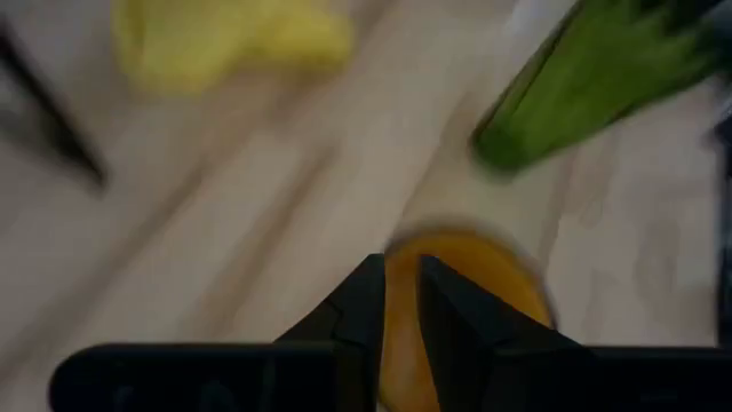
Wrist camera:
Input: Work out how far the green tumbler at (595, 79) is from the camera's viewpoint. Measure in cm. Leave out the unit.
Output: 23.9
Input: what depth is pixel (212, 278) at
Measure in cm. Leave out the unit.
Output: 25.1
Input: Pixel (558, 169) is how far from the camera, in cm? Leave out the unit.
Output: 40.5
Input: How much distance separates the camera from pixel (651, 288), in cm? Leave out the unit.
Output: 39.6
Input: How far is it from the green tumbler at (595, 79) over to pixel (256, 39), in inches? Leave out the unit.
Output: 9.7
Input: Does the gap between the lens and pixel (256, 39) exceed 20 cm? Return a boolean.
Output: True
